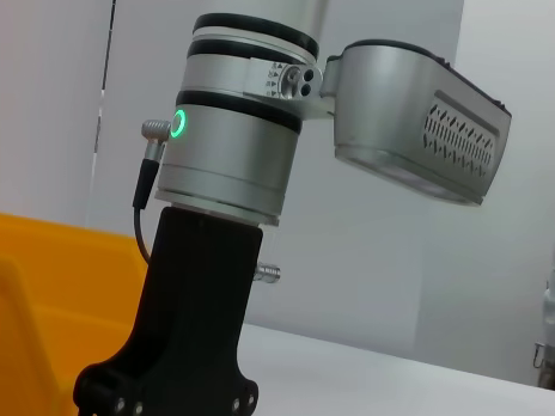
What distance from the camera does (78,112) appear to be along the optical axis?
0.820 meters

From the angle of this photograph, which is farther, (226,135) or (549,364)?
(549,364)

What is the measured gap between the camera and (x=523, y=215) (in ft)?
7.851

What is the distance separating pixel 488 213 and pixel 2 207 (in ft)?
6.380

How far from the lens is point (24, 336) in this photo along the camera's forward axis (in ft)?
1.215

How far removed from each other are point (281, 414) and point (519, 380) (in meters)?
2.088

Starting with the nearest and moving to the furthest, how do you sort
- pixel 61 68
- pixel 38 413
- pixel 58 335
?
pixel 38 413
pixel 58 335
pixel 61 68

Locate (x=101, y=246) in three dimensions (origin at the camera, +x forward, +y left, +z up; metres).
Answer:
(0.499, 0.122, -0.027)

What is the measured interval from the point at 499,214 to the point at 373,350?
5.682 feet

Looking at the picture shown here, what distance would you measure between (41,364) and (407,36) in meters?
0.555

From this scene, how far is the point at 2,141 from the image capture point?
70.0 cm

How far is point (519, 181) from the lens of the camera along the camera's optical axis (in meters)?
2.389

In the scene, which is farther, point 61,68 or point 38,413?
point 61,68

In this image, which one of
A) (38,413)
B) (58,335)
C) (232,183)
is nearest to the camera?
(232,183)

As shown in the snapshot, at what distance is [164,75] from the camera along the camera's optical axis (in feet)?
2.756

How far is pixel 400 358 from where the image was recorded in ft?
2.562

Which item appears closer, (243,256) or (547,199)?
(243,256)

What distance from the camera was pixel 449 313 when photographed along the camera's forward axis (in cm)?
245.9

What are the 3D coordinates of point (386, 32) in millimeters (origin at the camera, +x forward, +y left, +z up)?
(785, -117, 188)

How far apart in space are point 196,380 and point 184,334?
0.020 m

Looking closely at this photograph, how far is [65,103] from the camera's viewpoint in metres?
0.793

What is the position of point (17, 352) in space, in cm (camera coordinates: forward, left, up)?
(37.4, 13.4, -7.4)

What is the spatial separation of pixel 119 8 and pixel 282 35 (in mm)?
639
